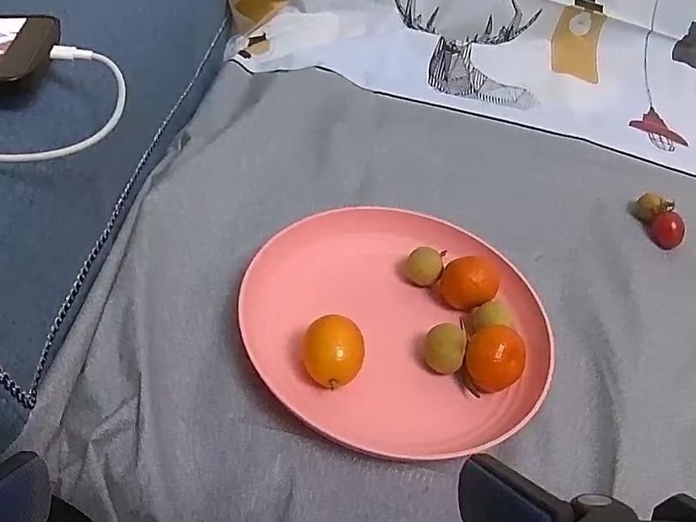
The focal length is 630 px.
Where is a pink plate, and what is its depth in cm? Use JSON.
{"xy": [338, 262], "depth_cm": 42.0}
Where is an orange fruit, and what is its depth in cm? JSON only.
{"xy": [333, 342], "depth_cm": 34.4}
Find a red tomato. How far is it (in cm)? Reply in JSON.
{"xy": [666, 228], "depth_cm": 45.0}
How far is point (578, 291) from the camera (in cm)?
42.1
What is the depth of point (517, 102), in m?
0.59
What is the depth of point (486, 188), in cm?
49.6
